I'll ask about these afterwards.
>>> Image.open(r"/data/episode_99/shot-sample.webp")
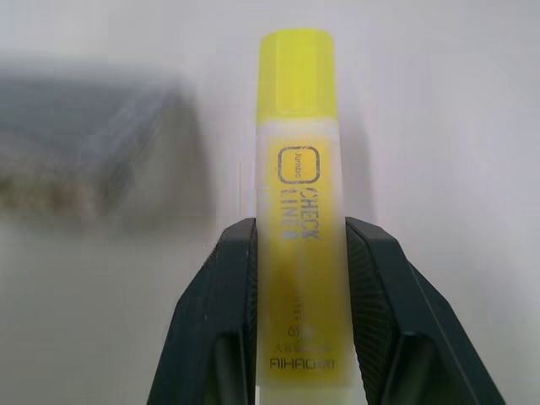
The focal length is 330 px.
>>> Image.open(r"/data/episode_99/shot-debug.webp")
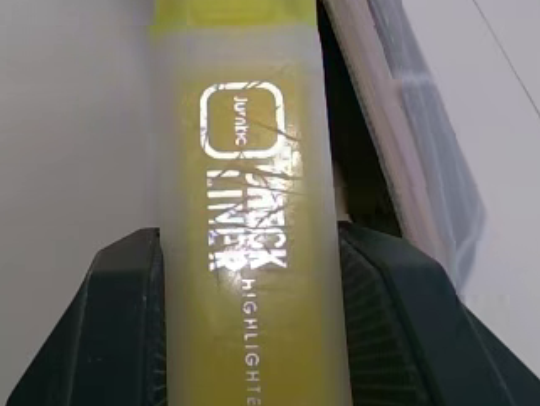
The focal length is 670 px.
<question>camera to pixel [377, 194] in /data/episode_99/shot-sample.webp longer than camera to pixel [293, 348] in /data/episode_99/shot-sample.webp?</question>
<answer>yes</answer>
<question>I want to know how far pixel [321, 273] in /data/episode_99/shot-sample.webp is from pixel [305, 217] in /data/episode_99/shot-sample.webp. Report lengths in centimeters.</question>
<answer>1.5 cm</answer>
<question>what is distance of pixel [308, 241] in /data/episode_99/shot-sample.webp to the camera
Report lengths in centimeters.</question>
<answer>8.4 cm</answer>
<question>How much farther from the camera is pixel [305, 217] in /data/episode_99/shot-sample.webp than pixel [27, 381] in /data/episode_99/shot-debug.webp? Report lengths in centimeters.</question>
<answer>2.3 cm</answer>
